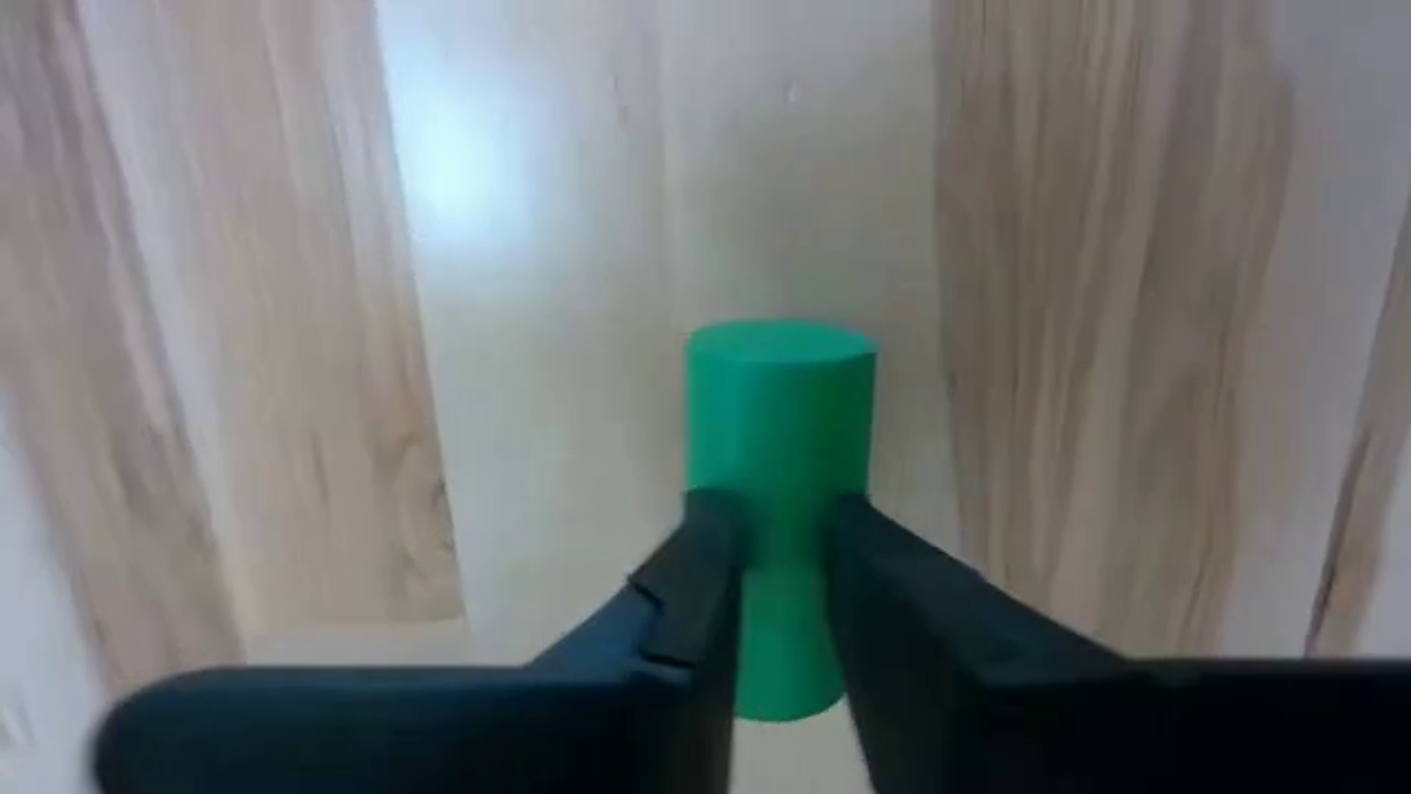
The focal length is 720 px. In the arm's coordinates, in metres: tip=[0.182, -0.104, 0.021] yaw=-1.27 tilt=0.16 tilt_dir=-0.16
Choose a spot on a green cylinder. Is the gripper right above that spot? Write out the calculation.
Green cylinder: at (781, 373)
Where the gripper would land: (778, 528)
Error right in the image ≈ -0.001 m
Error up in the image ≈ 0.025 m
Image right, in the arm's axes = (cos(yaw), sin(yaw)) = (cos(-1.27), sin(-1.27)) = (0.296, -0.955)
Image up, in the arm's axes = (-sin(yaw), cos(yaw)) = (0.955, 0.296)
Move = error right · image right + error up · image up = -0.001 · (0.296, -0.955) + 0.025 · (0.955, 0.296) = (0.024, 0.008) m
Target = tip + move = (0.182, -0.104) + (0.024, 0.008) = (0.206, -0.096) m
Length of the move = √(0.024² + 0.008²) = 0.025 m
Lined up (within 0.02 m)? 0.025 ≥ 0.02, so no
